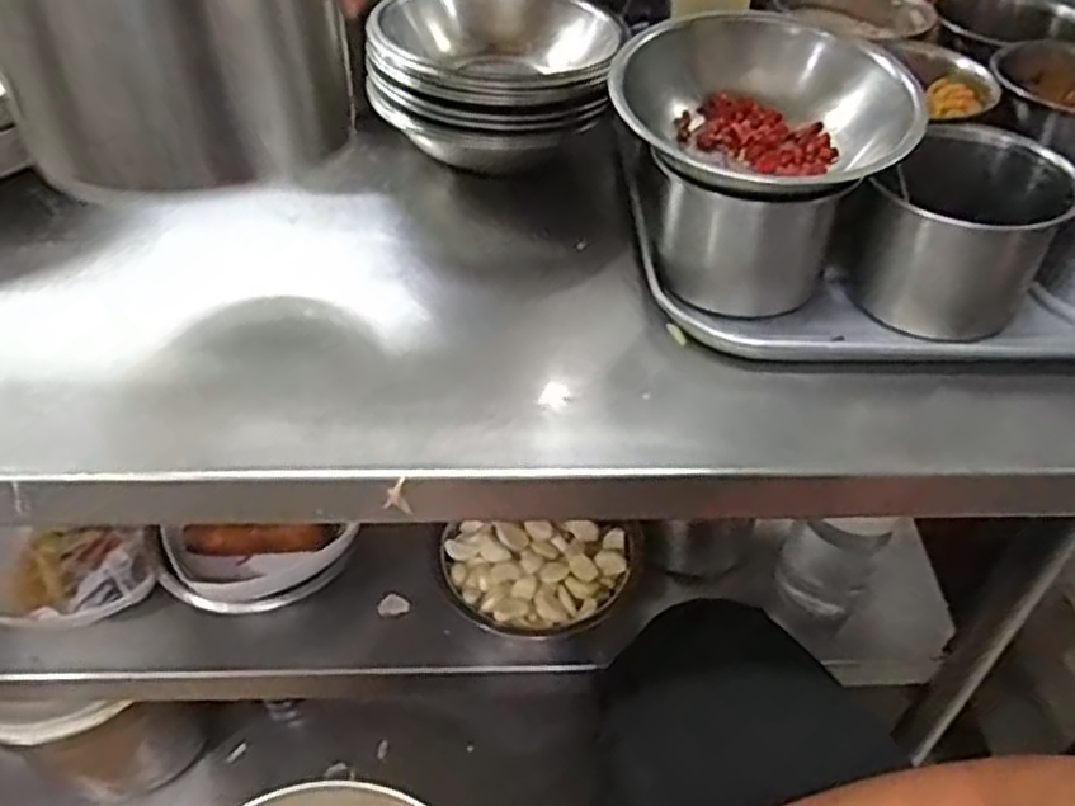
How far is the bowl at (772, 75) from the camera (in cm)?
48.1
